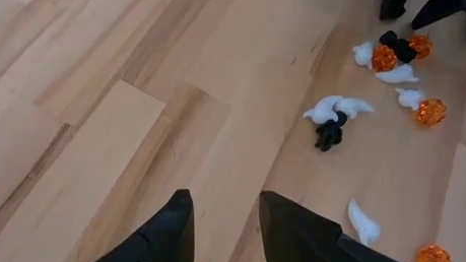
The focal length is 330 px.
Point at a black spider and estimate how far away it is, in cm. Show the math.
Location: (330, 132)
Edge pixels: (324, 123), (340, 142)
Span in the image = sqrt((340 - 324)**2 + (142 - 123)**2) = 25 px
Real span ~ 2.0 cm
Distance = focal length * real span / span in the image = 330 * 2.0 / 25 = 26.4 cm
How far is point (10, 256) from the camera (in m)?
0.202
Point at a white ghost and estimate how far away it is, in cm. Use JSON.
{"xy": [369, 230], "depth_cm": 23.5}
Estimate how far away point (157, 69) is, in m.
0.261
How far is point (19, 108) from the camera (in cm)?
23.3
